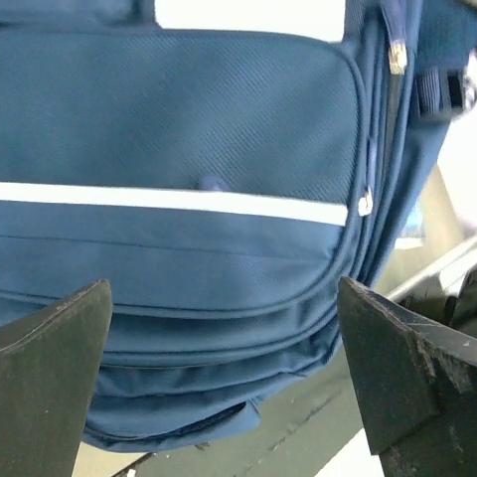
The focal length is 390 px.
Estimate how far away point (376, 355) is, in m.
0.110
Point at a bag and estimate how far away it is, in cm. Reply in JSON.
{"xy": [220, 173], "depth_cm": 21.4}
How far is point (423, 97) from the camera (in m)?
0.227
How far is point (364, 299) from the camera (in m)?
0.120
